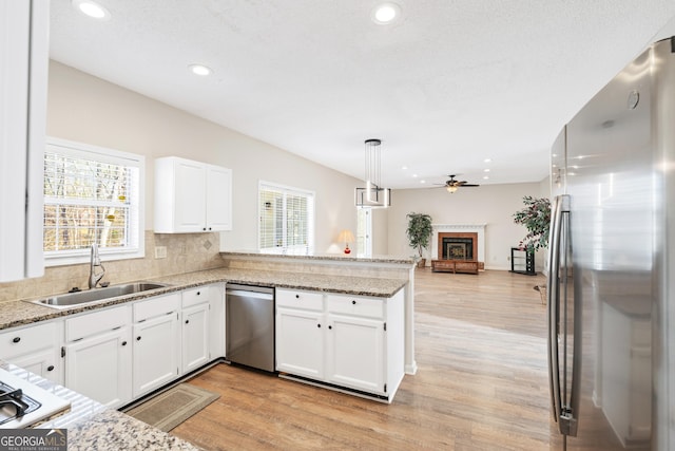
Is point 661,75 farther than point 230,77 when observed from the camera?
No

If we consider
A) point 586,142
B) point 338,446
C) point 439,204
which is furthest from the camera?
point 439,204

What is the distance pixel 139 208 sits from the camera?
323 centimetres

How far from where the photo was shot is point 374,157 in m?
6.06

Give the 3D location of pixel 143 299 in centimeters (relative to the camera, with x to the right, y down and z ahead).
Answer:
(-155, 59, 258)

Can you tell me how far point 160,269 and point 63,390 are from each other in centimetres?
256

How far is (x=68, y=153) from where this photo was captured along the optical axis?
269cm

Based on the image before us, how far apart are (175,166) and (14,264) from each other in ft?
10.5

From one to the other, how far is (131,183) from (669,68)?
3744 millimetres

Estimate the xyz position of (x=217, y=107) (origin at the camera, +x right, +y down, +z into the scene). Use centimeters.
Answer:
(-133, -132, 358)

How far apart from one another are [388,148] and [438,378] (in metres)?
3.56

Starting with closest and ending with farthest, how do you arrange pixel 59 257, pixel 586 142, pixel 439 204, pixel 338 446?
pixel 586 142 → pixel 338 446 → pixel 59 257 → pixel 439 204

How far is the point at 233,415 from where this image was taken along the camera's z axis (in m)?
2.44

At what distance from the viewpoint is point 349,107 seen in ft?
11.7

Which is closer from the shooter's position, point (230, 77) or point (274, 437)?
point (274, 437)

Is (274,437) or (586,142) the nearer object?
(586,142)

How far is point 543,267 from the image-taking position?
9203 mm

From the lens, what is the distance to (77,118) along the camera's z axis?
9.04 feet

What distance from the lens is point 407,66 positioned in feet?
8.78

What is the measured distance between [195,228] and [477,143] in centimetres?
424

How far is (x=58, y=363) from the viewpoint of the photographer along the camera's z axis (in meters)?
2.08

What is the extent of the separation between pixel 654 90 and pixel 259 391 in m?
3.04

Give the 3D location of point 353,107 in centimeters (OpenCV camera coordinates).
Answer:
(18, -131, 355)
